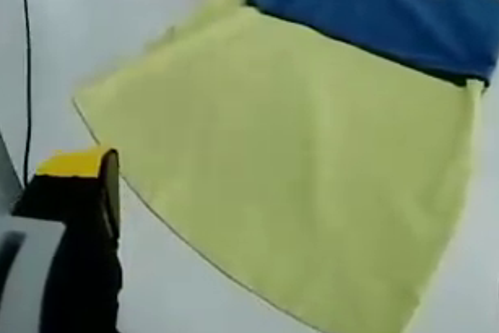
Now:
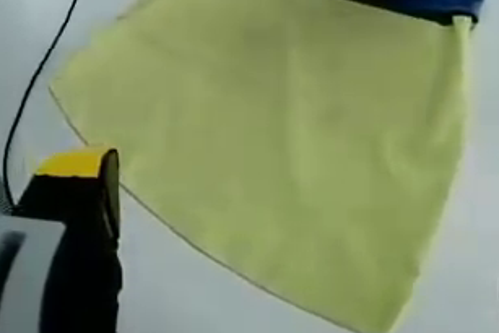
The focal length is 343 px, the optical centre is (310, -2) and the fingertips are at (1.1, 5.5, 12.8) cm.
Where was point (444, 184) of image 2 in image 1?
[448, 229]
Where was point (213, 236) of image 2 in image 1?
[240, 263]
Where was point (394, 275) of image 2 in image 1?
[397, 304]
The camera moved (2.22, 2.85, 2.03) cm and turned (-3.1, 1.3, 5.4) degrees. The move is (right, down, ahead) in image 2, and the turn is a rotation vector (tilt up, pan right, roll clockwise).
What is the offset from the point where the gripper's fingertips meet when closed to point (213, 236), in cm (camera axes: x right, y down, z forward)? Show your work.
In image 1: (240, 263)
Lens distortion: too large to triangulate
Depth ≈ 16.1 cm
Right of the camera ≈ -5.7 cm
Down from the camera ≈ 14.0 cm
Offset = (right, down, depth) - fingertips = (-5.7, 14.0, 16.1) - (1.1, 5.5, 12.8) = (-6.8, 8.5, 3.3) cm
Between the fingers? no
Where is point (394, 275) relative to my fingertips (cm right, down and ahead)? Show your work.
In image 1: (397, 304)
Lens distortion: too large to triangulate
Depth ≈ 13.3 cm
Right of the camera ≈ 4.4 cm
Down from the camera ≈ 14.6 cm
Offset = (right, down, depth) - fingertips = (4.4, 14.6, 13.3) - (1.1, 5.5, 12.8) = (3.3, 9.1, 0.5) cm
Between the fingers? no
